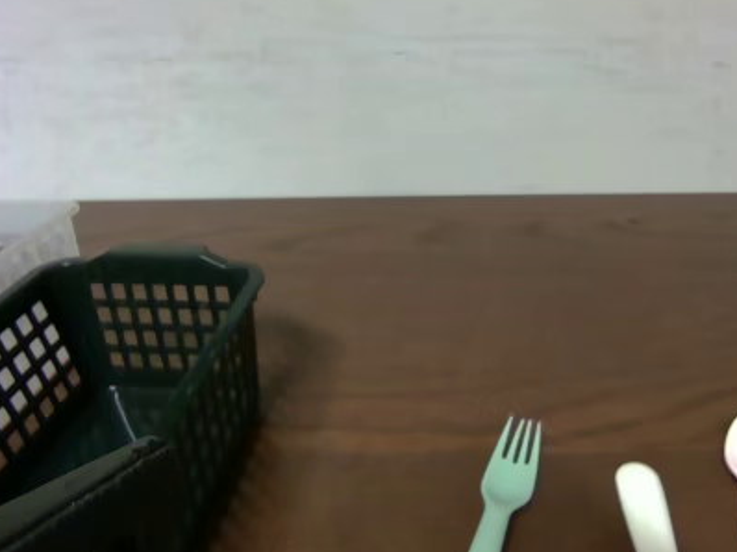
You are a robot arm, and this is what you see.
Prompt: With the gripper not moving, is it right or left that the black container at x=100, y=360 must go in the image to align with it? Answer in JSON.
Response: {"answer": "right"}

Prompt: Is advancing the gripper 0.12 m too little to take its fingertips up to the black container at x=100, y=360? Answer in JSON.
Response: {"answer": true}

